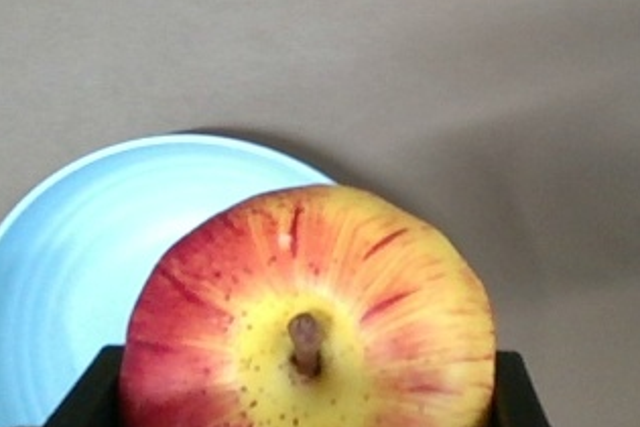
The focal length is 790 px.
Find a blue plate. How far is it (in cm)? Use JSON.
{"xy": [61, 273], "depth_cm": 32.8}
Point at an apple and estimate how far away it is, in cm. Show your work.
Pixel: (305, 379)
Edges: (120, 389), (492, 389)
Size in the image = 492 - 120 = 372 px
Real size ~ 6.3 cm
Depth = focal length * real size / size in the image = 790 * 6.3 / 372 = 13.4 cm
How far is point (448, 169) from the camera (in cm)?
31.7
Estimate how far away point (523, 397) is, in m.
0.136
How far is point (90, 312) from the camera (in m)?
0.332
